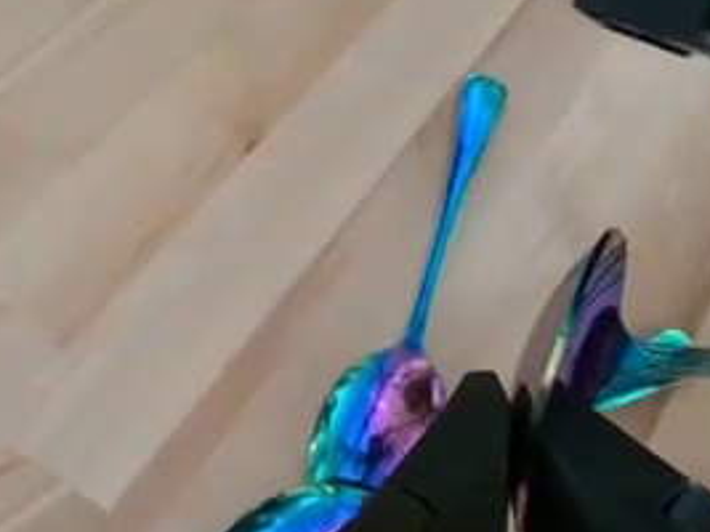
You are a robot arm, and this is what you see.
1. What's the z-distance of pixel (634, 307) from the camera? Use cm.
32.8 cm
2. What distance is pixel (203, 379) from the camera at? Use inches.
11.6 in
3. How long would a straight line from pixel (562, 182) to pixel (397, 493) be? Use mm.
295 mm
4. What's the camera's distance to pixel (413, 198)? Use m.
0.338 m
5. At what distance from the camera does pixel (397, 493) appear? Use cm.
7.3 cm
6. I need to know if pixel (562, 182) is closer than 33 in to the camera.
Yes
